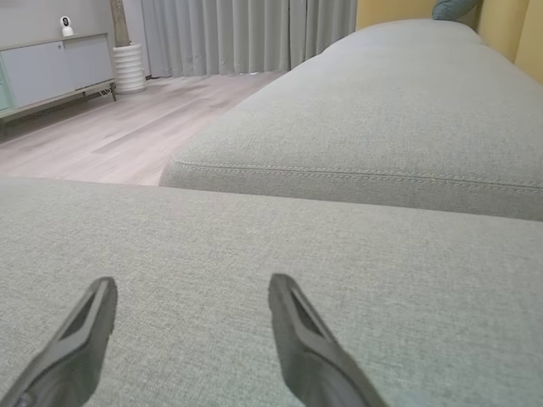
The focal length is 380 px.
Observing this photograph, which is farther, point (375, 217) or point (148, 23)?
point (148, 23)

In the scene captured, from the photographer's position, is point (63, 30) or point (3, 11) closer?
point (3, 11)

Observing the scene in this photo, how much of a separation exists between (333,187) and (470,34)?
1.42 metres

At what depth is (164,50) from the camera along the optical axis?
3.88m

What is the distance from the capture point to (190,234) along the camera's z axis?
0.791ft

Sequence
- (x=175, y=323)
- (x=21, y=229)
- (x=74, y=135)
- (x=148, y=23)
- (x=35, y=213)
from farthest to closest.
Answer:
1. (x=148, y=23)
2. (x=74, y=135)
3. (x=35, y=213)
4. (x=21, y=229)
5. (x=175, y=323)

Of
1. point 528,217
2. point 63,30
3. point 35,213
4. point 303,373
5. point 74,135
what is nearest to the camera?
point 303,373

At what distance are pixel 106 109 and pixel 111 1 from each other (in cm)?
102.9

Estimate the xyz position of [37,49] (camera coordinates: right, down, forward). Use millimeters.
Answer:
(-1427, -971, 2221)

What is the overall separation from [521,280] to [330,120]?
15.03 inches

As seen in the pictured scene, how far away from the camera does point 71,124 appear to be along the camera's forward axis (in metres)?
2.35

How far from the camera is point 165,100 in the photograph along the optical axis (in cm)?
284.9

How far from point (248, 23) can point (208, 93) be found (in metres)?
1.01

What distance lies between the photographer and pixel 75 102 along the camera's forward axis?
3016mm

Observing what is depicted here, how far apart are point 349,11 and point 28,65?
8.061ft

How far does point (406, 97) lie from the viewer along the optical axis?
60.0cm

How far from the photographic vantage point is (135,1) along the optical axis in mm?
3644

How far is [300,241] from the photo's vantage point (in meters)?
0.23

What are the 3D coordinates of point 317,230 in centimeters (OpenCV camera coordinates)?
(2.8, 1.7, 25.1)

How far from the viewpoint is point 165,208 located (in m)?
0.29

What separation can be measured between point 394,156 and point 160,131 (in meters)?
1.74

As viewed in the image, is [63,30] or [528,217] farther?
[63,30]

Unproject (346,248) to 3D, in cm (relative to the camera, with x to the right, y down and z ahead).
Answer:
(4.1, 2.6, 22.3)
